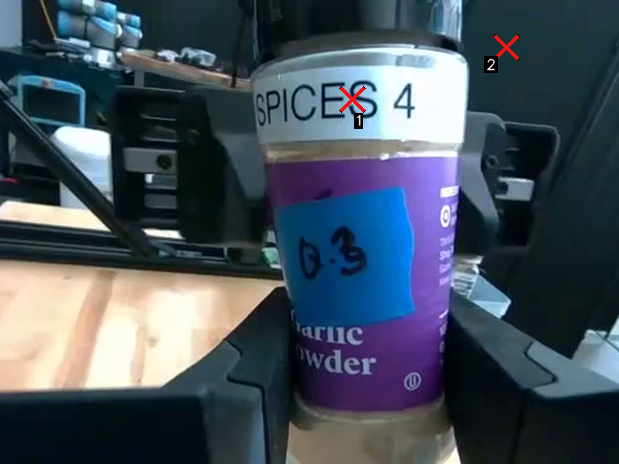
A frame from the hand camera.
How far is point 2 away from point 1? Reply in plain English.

I'd say 54.6 inches.

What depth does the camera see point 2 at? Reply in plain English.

Roughly 47.9 inches from the viewpoint.

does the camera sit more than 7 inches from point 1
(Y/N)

N

